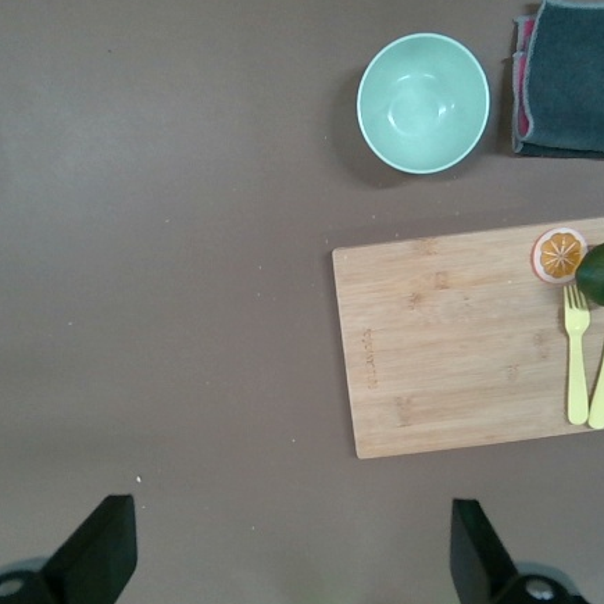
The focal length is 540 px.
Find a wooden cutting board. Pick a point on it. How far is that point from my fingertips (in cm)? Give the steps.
Where the fingertips would meet: at (298, 511), depth ≈ 16.4 cm
Wooden cutting board: at (456, 342), depth ≈ 58.1 cm
Forward = object depth − fingertip depth = 58.1 − 16.4 = 41.7 cm
Right of the fingertips ≈ 14.3 cm
Down from the fingertips ≈ -3.2 cm
Total distance = √(forward² + right² + down²) = √(41.7² + 14.3² + (-3.2)²) = 44.2 cm
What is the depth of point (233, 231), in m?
0.566
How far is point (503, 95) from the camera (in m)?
0.537
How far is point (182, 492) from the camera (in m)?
0.632
